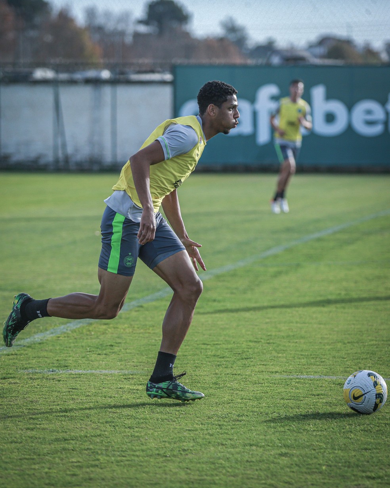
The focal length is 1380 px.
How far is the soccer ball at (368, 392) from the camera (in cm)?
776.6
